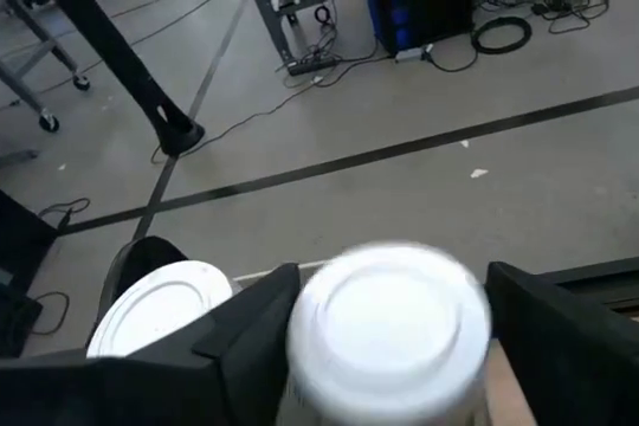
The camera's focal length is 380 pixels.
Prompt: How far is the lid at (x=316, y=355) from the end effector fingertips (inches)?
Response: 1.2

Prompt: What's the fingertip-to-target distance if the target is the white-lidded jar at (x=387, y=320) (inches)?
Response: 0.8

